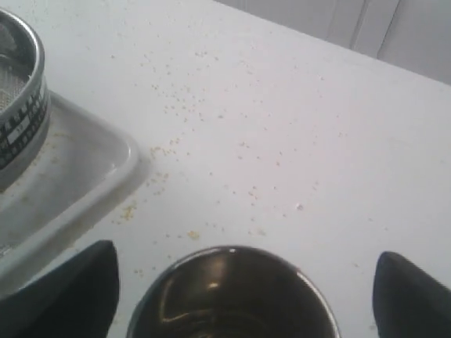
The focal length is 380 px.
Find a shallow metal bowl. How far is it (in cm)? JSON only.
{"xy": [232, 311], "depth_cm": 16.3}
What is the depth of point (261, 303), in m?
0.158
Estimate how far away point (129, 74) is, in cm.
35.6
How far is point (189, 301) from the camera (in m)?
0.152
